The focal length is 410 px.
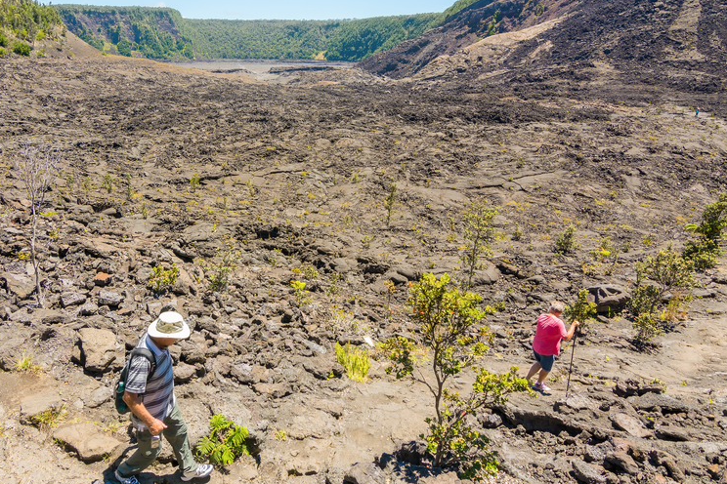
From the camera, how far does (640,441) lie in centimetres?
470

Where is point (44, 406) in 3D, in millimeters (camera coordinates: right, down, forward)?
(-3254, 1670, 4016)

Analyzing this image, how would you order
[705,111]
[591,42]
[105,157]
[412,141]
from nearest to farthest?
[105,157], [412,141], [705,111], [591,42]

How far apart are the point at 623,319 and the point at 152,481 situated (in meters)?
8.28

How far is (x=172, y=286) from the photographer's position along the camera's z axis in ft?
23.6

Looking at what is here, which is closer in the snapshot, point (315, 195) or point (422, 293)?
point (422, 293)

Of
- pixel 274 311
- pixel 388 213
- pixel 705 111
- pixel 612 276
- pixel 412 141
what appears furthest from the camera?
pixel 705 111

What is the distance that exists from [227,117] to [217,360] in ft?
63.5

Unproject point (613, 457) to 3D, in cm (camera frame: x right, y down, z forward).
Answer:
(234, 203, 441)

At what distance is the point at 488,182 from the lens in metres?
16.2

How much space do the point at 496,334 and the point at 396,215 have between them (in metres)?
6.32

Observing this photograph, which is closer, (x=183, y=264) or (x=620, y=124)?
(x=183, y=264)

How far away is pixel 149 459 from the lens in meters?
3.52

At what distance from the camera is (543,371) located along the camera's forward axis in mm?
6064

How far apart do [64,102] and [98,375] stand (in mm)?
24597

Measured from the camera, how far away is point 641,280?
32.5 feet

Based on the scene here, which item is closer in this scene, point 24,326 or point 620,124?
point 24,326

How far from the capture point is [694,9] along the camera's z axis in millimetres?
37530

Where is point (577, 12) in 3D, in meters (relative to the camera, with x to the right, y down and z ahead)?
(23.07, -25.34, 46.39)

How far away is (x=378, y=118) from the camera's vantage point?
906 inches

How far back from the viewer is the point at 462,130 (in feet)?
69.3

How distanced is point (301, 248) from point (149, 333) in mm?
7188

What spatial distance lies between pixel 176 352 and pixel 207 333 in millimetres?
885
